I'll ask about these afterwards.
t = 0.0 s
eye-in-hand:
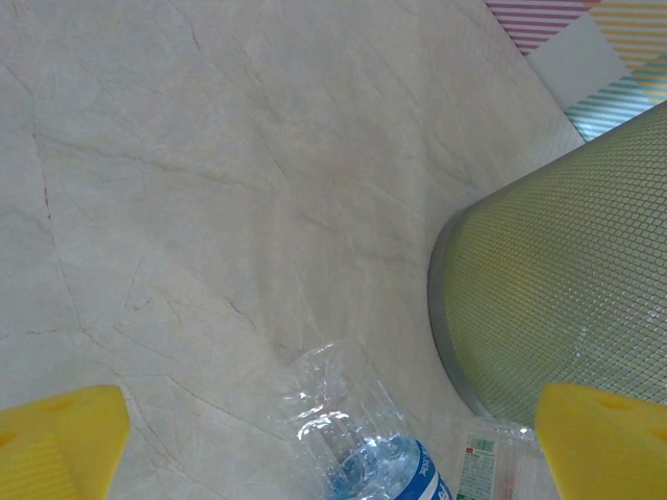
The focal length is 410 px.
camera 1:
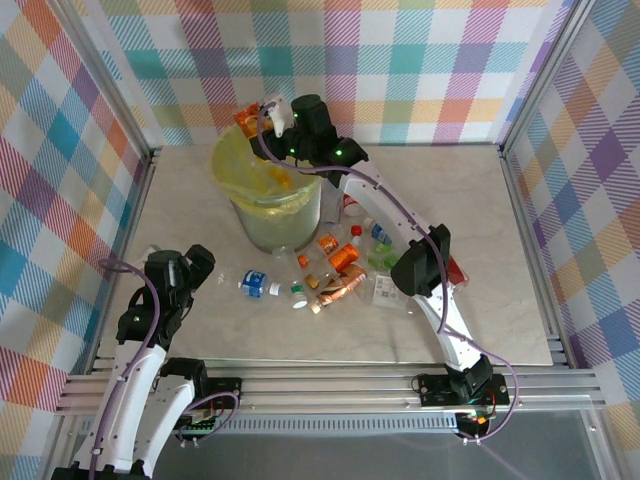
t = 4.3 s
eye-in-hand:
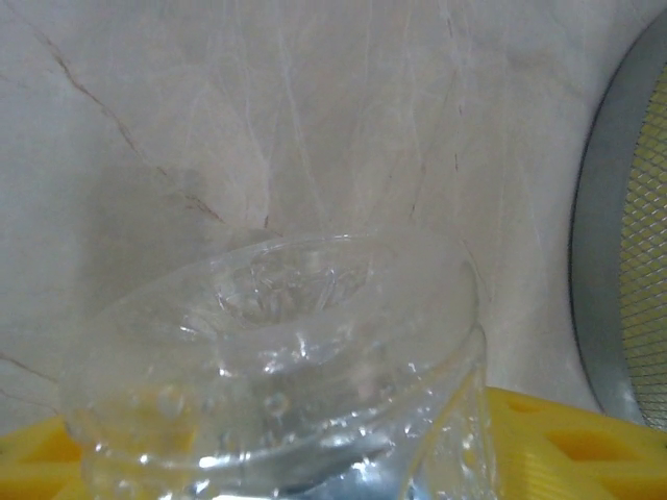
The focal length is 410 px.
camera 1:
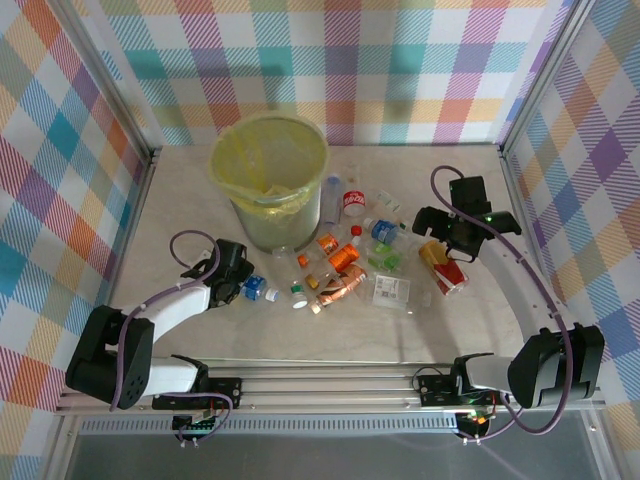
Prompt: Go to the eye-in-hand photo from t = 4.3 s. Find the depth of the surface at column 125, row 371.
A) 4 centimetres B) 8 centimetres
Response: B

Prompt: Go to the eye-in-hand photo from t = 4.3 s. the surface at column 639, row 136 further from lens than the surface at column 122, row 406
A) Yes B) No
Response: A

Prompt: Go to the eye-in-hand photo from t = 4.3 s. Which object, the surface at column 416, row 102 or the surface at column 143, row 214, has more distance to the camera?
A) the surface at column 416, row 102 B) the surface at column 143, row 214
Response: A

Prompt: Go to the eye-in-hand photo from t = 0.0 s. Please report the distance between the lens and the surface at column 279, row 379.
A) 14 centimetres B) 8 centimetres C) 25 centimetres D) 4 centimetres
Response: C

